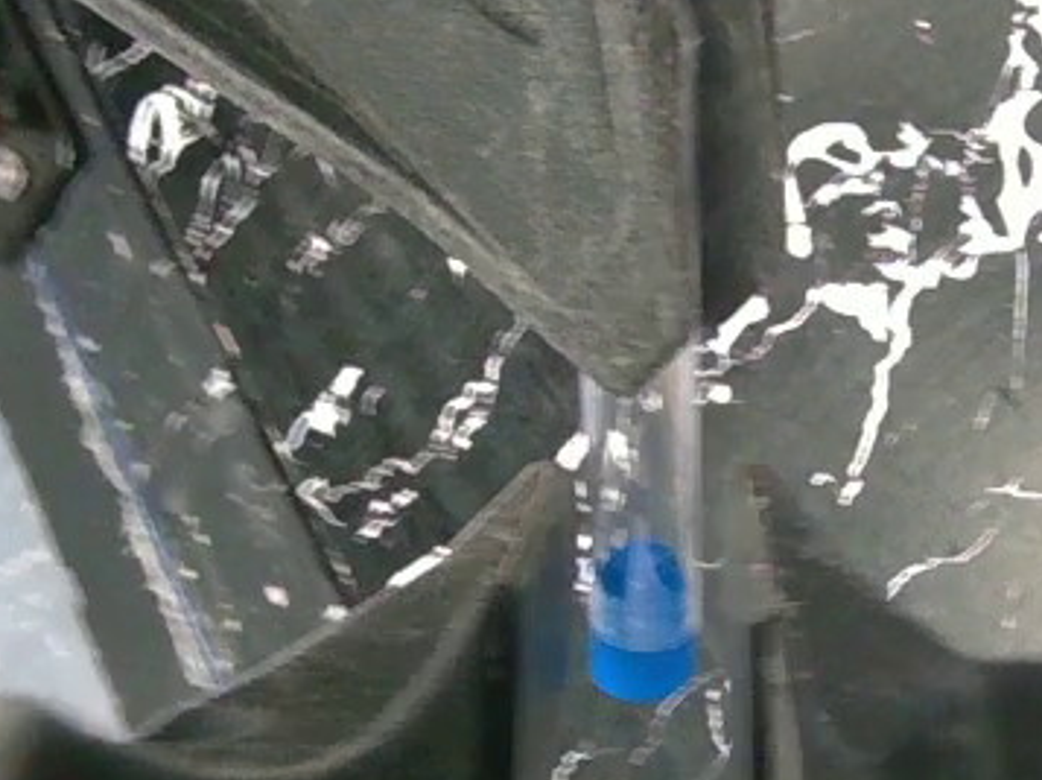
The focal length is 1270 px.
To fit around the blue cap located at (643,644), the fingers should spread 1.1cm.
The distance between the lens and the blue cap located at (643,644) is 14.2cm.
